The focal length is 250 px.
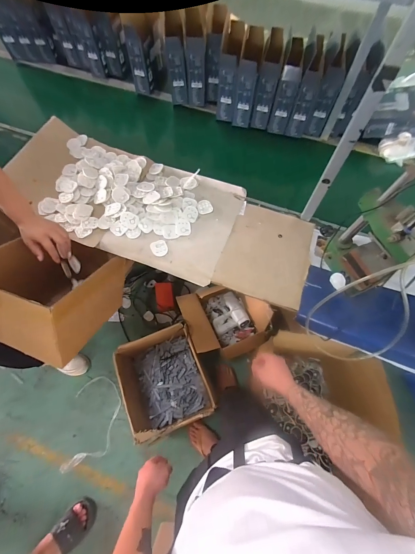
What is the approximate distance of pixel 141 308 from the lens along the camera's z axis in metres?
1.503

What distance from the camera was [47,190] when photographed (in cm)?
95.3

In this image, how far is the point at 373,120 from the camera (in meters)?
0.985

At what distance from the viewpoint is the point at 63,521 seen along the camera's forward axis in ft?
3.467

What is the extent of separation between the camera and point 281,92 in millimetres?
914

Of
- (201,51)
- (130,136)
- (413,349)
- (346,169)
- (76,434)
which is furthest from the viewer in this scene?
(130,136)

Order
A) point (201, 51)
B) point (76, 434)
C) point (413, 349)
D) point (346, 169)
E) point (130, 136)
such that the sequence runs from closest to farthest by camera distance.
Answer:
point (413, 349) → point (201, 51) → point (346, 169) → point (76, 434) → point (130, 136)

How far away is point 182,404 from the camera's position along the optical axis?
1.262 m

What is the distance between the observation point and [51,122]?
0.948 metres

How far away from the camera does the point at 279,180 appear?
1.348 metres

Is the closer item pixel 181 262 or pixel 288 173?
pixel 181 262

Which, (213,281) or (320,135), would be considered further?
(320,135)

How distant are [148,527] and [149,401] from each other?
0.858 m

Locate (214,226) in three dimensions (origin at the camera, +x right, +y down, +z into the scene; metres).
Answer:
(0.022, -0.173, 0.857)

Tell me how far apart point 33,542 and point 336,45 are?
221.2 cm

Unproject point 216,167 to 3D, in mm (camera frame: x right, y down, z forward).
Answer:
(47, -597, 1377)

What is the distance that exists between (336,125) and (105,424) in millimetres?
1711

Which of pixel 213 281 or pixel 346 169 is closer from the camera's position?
pixel 213 281

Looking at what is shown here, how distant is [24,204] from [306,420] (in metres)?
0.880

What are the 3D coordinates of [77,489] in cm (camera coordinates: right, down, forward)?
(-60.0, 98.2, 116.3)

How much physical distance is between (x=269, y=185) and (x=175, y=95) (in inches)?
24.83

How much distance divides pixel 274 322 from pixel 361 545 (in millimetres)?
989

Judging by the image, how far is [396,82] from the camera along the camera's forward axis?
43.74 inches
